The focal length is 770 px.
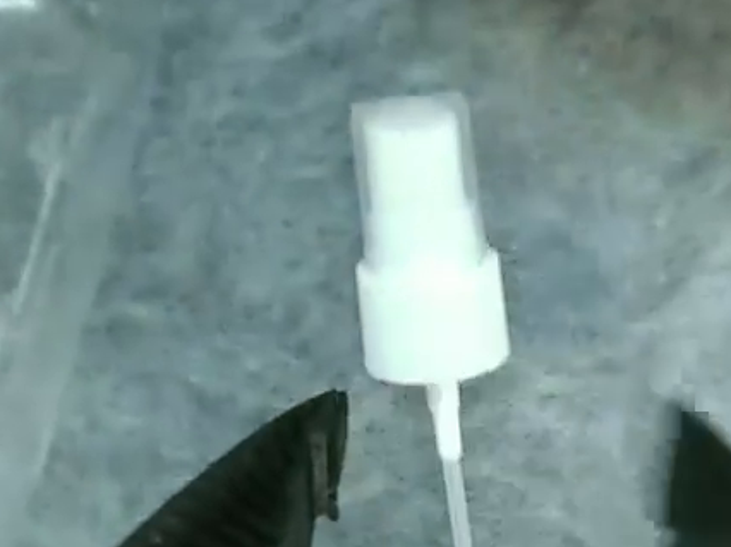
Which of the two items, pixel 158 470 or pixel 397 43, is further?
pixel 158 470

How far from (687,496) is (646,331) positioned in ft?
0.113

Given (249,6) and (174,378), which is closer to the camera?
(249,6)

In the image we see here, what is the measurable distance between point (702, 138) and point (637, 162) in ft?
0.033

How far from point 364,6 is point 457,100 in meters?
0.019

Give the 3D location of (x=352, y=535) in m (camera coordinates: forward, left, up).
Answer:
(0.150, 0.002, -0.051)

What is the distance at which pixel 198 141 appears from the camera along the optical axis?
0.412ft

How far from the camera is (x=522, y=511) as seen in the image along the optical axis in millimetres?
143

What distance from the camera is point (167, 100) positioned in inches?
4.88

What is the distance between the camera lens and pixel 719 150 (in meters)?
0.115

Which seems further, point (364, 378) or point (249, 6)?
point (364, 378)

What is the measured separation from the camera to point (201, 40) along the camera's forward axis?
4.72 inches

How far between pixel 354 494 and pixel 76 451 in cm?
5.3

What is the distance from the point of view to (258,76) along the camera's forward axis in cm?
12.1

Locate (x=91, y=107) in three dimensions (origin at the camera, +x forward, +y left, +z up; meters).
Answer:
(0.126, 0.043, 0.026)

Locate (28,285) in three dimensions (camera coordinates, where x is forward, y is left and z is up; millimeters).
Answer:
(139, 58, -2)

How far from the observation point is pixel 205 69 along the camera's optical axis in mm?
121

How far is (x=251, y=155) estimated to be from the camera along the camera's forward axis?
4.94 inches

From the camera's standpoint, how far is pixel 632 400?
0.132 meters

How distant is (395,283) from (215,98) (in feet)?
0.132

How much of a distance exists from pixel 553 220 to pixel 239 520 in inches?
2.57
